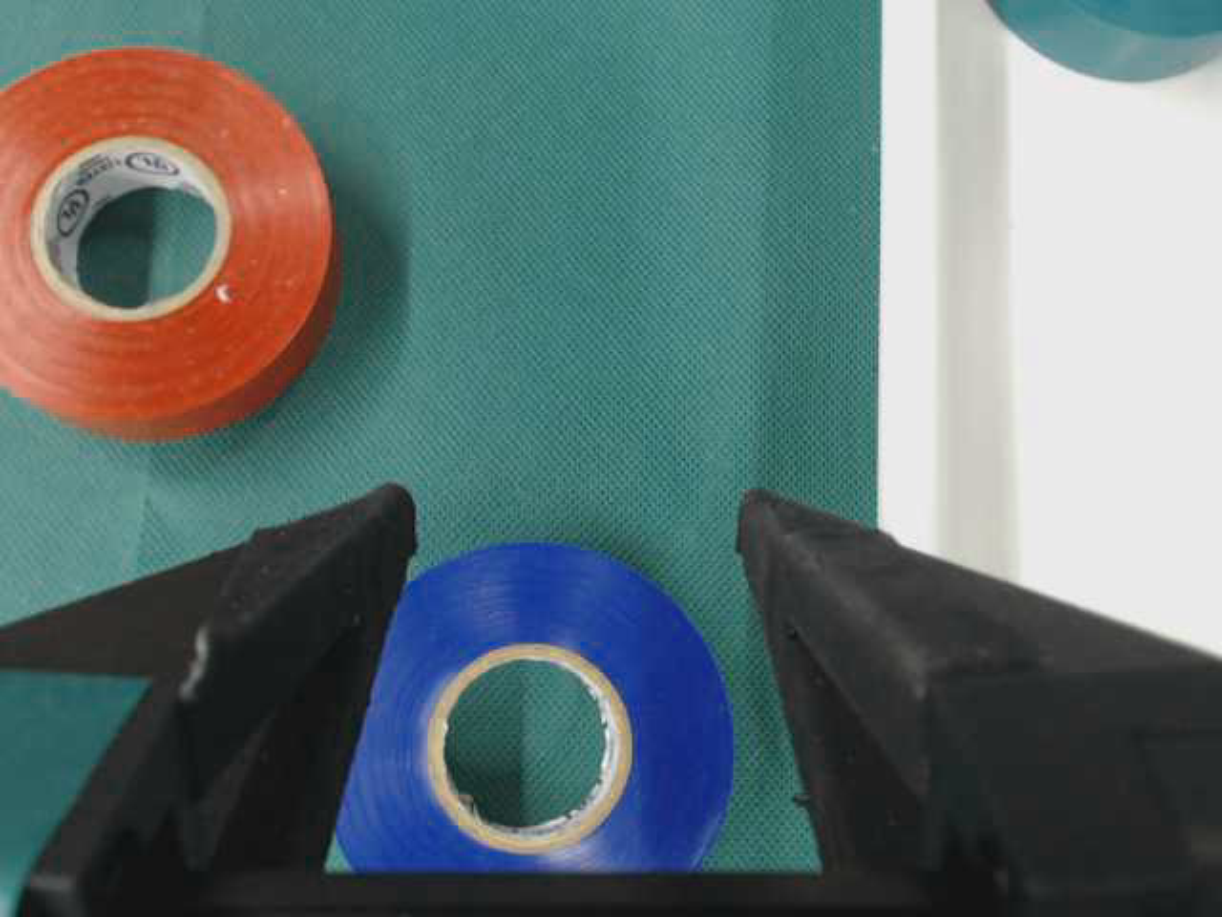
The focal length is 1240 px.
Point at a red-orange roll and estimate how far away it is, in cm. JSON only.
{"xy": [104, 125], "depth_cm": 23.5}
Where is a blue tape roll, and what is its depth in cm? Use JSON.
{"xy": [493, 600], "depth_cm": 22.6}
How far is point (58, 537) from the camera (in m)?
0.24
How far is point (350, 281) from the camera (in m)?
0.25
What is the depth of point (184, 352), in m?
0.23
